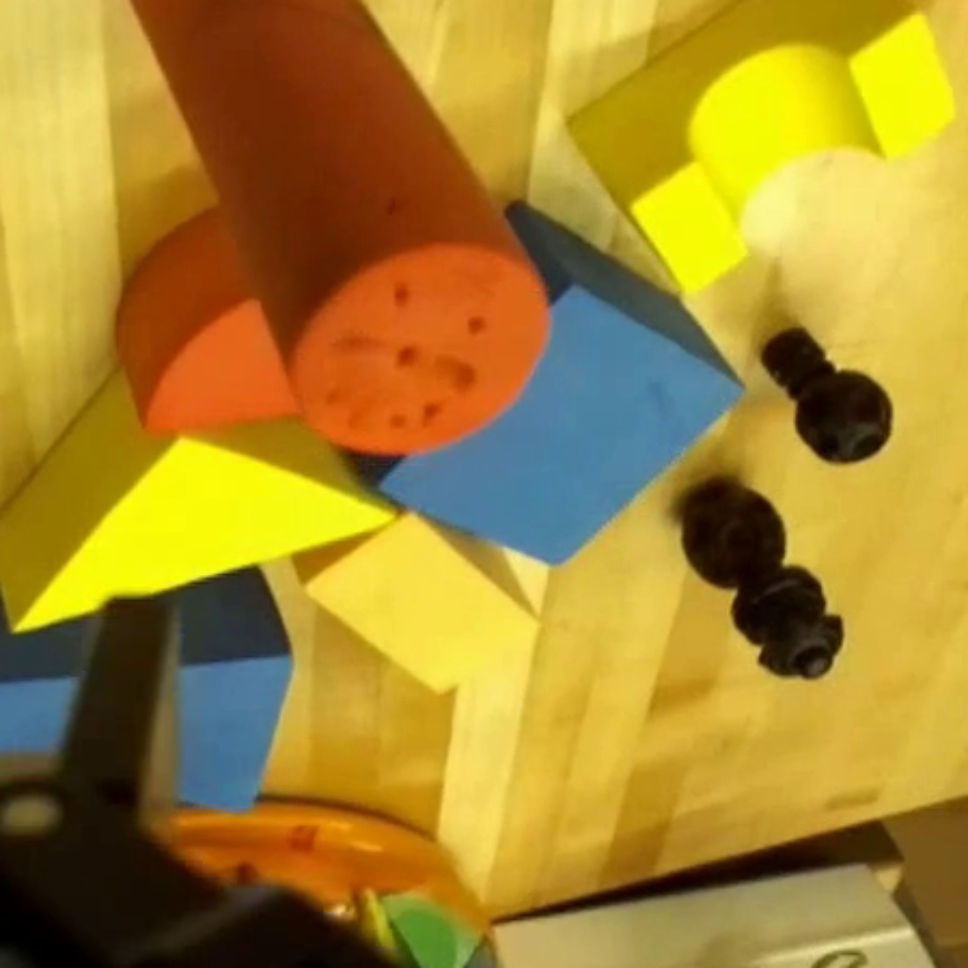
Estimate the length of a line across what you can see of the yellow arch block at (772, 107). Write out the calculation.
True size ≈ 7.7 cm
Opposite edges: (619, 208), (918, 12)
Size in pixels = √((918 - 619)² + (208 - 12)²) = 358 px
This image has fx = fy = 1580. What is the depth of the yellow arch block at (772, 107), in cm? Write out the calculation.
Distance from the camera = focal length × true size / size in pixels = 1580 × 7.7 / 358 = 34.0 cm
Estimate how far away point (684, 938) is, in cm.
64.9
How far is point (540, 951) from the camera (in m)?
0.642
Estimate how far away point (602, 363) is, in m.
0.395
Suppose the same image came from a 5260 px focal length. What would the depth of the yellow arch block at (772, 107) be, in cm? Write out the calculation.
Distance from the camera = focal length × true size / size in pixels = 5260 × 7.7 / 358 = 113.1 cm
